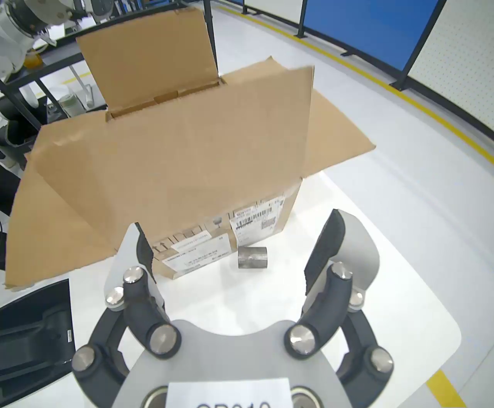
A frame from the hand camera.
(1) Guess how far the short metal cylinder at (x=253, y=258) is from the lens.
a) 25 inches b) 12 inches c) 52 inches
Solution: b
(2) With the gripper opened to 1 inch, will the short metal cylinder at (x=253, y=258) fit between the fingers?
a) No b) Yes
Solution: a
